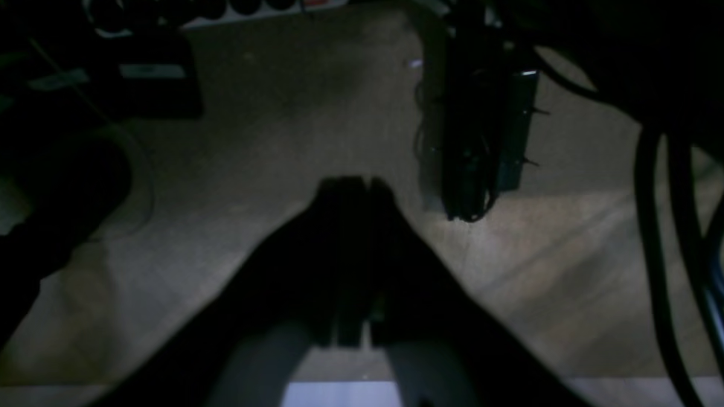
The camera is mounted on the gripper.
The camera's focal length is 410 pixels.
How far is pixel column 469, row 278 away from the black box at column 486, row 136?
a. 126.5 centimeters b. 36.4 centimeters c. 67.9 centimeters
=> b. 36.4 centimeters
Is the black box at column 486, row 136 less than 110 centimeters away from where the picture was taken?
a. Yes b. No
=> a. Yes
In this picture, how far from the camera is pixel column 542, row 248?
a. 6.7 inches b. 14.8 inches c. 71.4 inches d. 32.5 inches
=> d. 32.5 inches
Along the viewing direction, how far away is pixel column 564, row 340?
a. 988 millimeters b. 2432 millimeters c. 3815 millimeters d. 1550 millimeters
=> a. 988 millimeters
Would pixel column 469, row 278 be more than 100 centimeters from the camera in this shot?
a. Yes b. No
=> b. No
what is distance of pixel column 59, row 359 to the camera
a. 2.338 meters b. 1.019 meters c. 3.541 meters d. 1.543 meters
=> b. 1.019 meters
